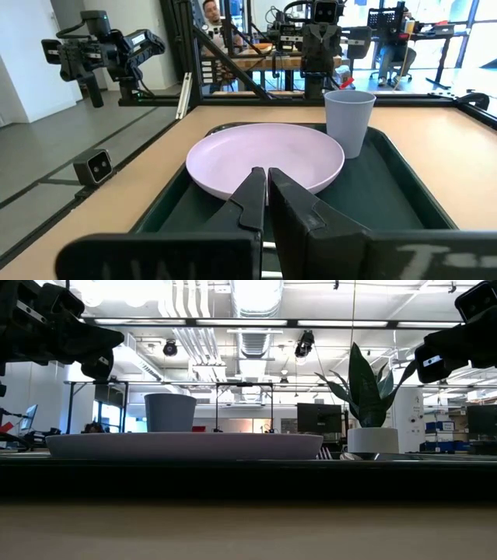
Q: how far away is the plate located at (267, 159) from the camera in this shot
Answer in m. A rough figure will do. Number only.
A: 0.44
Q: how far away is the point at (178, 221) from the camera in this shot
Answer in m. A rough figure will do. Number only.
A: 0.33
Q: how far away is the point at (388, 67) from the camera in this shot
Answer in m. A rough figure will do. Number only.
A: 4.42
